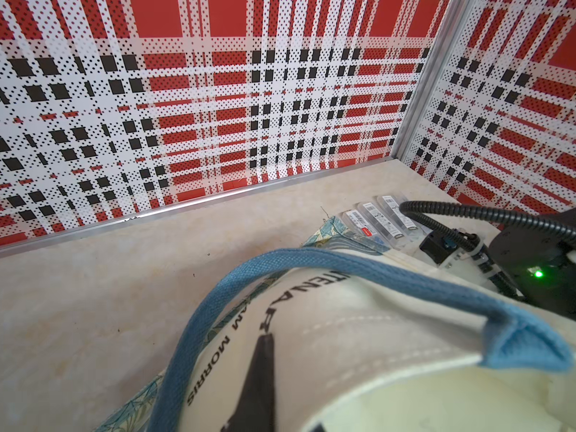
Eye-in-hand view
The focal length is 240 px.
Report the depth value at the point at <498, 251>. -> 24.3 centimetres.
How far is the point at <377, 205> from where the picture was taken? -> 63.3 centimetres.
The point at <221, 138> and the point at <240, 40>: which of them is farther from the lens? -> The point at <221, 138>.
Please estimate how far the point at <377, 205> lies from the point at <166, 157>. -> 51.8 centimetres.
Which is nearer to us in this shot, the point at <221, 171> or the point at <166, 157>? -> The point at <166, 157>.
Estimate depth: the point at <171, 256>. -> 45.9 centimetres.
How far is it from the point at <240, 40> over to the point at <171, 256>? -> 40.8 centimetres.
